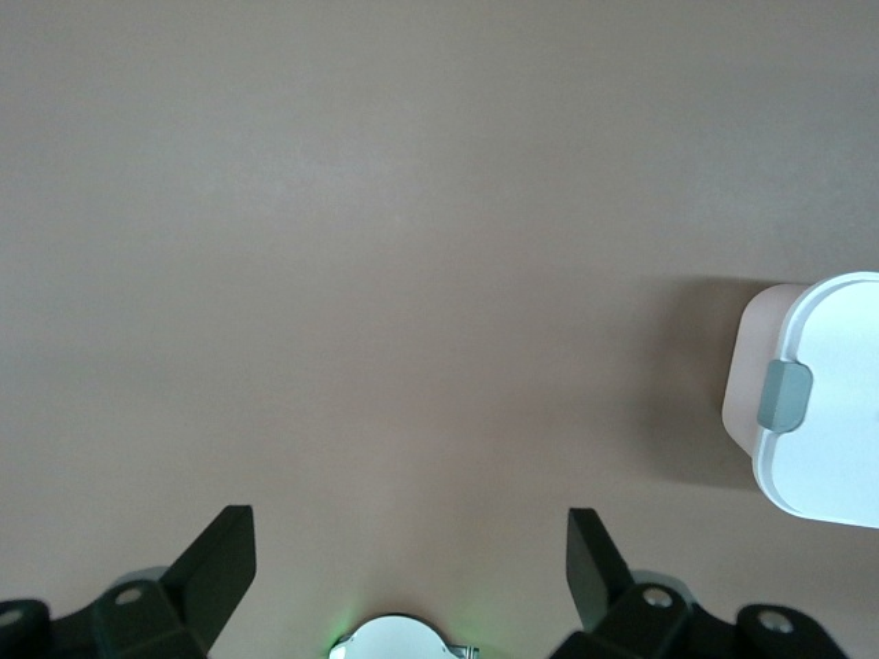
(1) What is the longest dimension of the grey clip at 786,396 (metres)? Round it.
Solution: I make the grey clip at 786,396 about 0.07 m.
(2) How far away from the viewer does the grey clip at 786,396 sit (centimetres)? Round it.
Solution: 48 cm, roughly.
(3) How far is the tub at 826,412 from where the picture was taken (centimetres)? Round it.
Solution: Estimated at 49 cm.
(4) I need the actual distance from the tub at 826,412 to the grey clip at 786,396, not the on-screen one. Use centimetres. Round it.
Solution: Roughly 5 cm.
